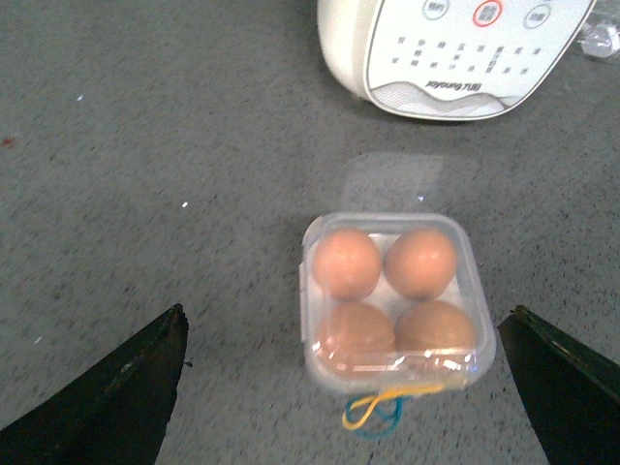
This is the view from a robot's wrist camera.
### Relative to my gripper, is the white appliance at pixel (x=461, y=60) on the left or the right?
Right.

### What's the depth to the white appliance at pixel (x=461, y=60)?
29 cm.

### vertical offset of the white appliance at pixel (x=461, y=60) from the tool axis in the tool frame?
4 cm up.

